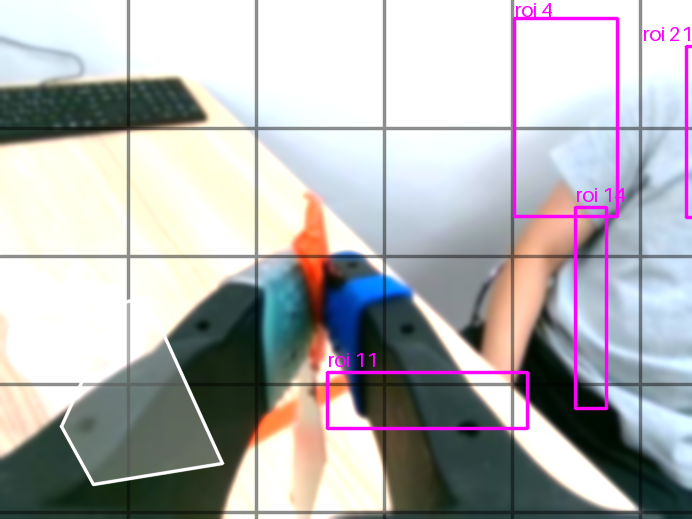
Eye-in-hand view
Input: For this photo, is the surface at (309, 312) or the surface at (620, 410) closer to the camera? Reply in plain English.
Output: I'd say the surface at (309, 312).
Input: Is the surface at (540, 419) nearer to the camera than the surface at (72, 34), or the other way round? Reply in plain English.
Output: The surface at (540, 419) is the nearer one.
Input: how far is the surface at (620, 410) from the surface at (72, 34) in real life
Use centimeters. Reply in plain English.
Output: Somewhere around 105.4 centimetres.
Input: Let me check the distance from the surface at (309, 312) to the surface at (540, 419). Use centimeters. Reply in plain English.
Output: approx 48.8 centimetres
